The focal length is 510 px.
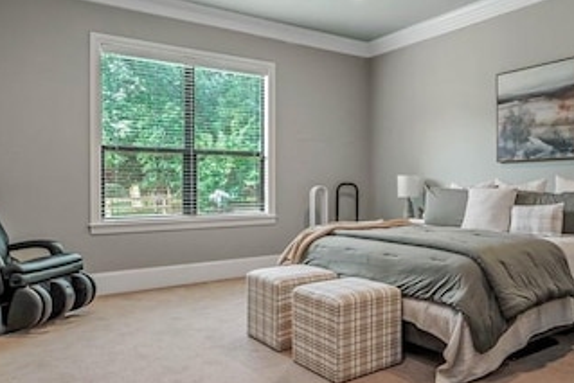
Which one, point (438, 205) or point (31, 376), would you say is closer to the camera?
point (31, 376)

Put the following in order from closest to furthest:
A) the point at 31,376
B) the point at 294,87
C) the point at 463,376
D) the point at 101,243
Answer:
1. the point at 463,376
2. the point at 31,376
3. the point at 101,243
4. the point at 294,87

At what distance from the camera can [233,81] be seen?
6.03m

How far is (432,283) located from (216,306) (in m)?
2.34

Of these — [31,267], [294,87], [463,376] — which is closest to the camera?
[463,376]

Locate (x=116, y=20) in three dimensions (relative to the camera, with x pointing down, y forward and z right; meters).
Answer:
(-1.67, 5.36, -1.60)

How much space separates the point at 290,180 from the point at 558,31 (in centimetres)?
344

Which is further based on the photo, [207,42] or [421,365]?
[207,42]

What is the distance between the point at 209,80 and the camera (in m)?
5.88

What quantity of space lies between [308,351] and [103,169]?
128 inches

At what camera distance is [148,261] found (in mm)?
5541

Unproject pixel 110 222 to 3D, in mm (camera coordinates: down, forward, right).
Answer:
(290, 5362, -1636)

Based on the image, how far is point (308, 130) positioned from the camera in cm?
645

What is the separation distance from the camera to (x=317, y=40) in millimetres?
6428

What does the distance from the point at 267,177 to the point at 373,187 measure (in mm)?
1531

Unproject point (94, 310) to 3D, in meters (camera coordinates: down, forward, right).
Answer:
(1.00, 4.71, -1.56)

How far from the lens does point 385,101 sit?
259 inches

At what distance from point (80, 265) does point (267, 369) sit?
2139mm

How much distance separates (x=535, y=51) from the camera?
4540 mm

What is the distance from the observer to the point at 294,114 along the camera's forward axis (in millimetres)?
6347

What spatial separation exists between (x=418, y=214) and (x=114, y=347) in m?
3.54

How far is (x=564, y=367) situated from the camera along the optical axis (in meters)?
2.73

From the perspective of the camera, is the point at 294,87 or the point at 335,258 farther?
the point at 294,87
